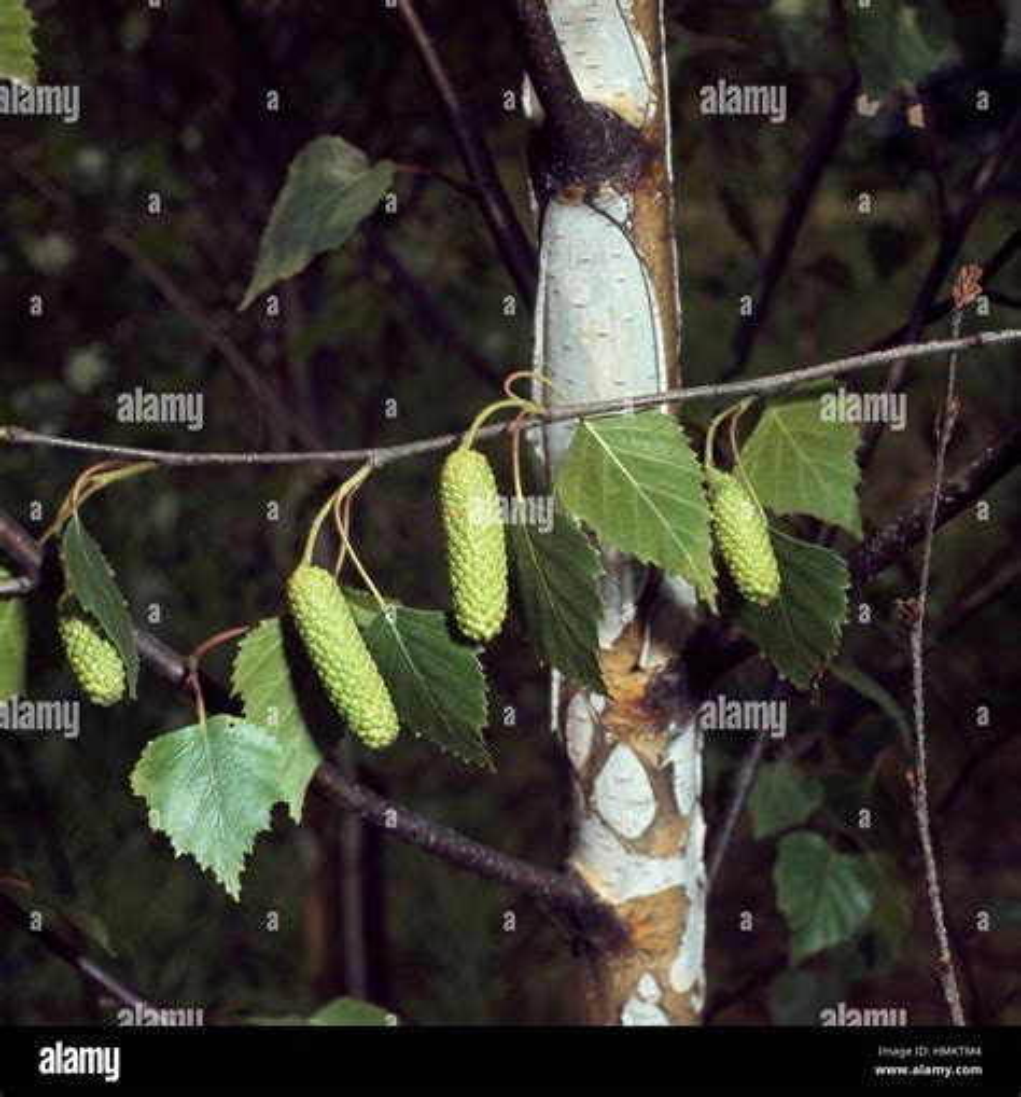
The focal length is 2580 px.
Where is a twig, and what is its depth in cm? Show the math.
Position in the image: (916, 662)
Edges: (955, 1018), (968, 268)
Apparent size = sqrt((968 - 955)^2 + (1018 - 268)^2) = 750 px
Real size: about 11.0 cm
Depth = focal length * real size / apparent size = 2580 * 11.0 / 750 = 37.8 cm
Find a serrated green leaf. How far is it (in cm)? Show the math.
Position in the image: (276, 707)
Edges: (255, 628), (300, 820)
Apparent size = sqrt((300 - 255)^2 + (820 - 628)^2) = 197 px
Real size: about 3.1 cm
Depth = focal length * real size / apparent size = 2580 * 3.1 / 197 = 40.6 cm
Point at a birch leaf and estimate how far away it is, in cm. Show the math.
Position in the image: (642, 492)
Edges: (584, 421), (714, 604)
Apparent size = sqrt((714 - 584)^2 + (604 - 421)^2) = 224 px
Real size: about 3.4 cm
Depth = focal length * real size / apparent size = 2580 * 3.4 / 224 = 39.2 cm
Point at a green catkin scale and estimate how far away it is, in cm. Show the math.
Position in the image: (474, 544)
Edges: (464, 447), (483, 643)
Apparent size = sqrt((483 - 464)^2 + (643 - 447)^2) = 197 px
Real size: about 3.0 cm
Depth = focal length * real size / apparent size = 2580 * 3.0 / 197 = 39.3 cm
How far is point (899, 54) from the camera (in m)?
0.530
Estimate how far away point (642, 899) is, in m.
0.468
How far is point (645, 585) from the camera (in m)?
0.444
